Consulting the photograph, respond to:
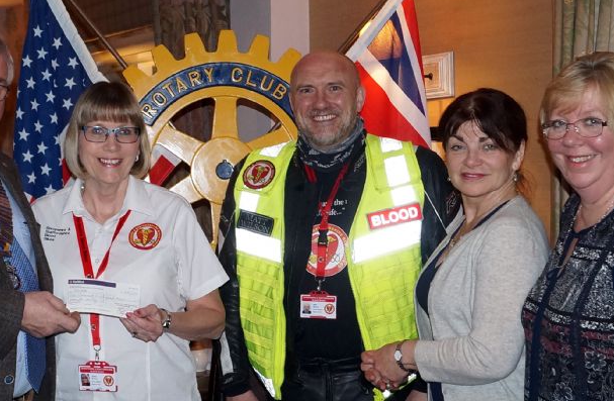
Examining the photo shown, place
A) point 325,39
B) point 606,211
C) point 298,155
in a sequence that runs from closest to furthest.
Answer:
1. point 606,211
2. point 298,155
3. point 325,39

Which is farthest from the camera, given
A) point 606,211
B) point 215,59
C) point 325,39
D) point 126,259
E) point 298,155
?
point 325,39

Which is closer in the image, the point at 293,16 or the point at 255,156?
the point at 255,156

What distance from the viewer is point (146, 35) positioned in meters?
5.93

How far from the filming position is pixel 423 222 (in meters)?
2.62

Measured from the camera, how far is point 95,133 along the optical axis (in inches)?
96.1

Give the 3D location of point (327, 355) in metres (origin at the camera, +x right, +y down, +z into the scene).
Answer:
(0.06, 0.46, 2.55)

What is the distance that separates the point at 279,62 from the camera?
12.1 feet

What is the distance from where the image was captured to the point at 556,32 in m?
3.15

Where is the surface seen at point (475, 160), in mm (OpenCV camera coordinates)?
(439, -105, 2232)

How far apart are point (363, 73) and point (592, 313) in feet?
7.38

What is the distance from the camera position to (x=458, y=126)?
228 cm

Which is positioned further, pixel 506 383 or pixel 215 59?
pixel 215 59

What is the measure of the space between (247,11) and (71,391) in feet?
9.68

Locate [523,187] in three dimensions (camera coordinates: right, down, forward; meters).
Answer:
(0.60, -0.04, 2.40)

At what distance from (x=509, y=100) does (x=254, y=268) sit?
955 millimetres

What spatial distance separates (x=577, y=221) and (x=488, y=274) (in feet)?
0.82

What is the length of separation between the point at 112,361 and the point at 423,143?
6.28 feet

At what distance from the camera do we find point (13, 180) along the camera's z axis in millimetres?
2331

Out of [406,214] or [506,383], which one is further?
[406,214]

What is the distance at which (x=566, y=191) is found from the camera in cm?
321

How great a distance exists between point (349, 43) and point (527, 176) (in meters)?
0.99

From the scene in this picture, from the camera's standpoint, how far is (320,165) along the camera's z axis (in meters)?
2.72
